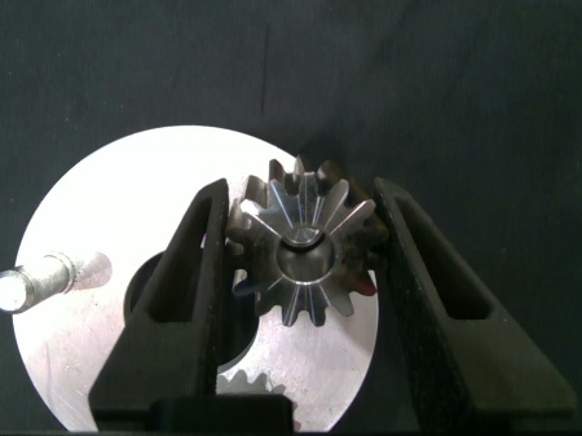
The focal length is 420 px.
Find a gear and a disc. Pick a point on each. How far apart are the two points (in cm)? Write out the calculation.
Gear: at (304, 237), depth ~ 10.4 cm
Disc: at (109, 211), depth ~ 15.3 cm
Gap in the image plane ~ 6.6 cm
Depth gap = 15.3 - 10.4 = 4.9 cm
Distance = sqrt(gap in the image plane**2 + depth gap**2) = sqrt(6.6**2 + 4.9**2) = 8.2 cm
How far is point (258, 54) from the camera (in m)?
0.152
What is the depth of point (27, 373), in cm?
16.9
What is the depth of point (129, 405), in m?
0.062
